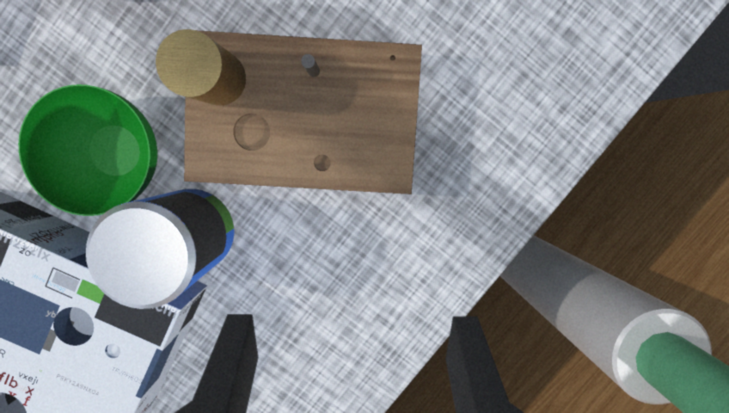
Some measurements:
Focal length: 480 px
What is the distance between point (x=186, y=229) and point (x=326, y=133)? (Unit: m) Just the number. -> 0.128
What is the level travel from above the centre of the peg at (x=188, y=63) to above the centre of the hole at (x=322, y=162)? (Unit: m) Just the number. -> 0.103
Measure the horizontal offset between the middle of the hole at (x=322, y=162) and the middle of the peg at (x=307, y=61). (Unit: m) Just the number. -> 0.071
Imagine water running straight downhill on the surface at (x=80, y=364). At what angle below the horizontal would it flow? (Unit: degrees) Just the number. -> 0
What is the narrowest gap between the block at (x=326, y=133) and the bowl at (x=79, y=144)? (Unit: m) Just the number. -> 0.024
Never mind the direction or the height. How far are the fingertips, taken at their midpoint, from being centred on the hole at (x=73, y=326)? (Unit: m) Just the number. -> 0.232
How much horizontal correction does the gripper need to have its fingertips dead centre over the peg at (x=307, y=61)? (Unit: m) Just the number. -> 0.124
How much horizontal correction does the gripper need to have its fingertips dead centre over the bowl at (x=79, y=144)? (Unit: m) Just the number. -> 0.219
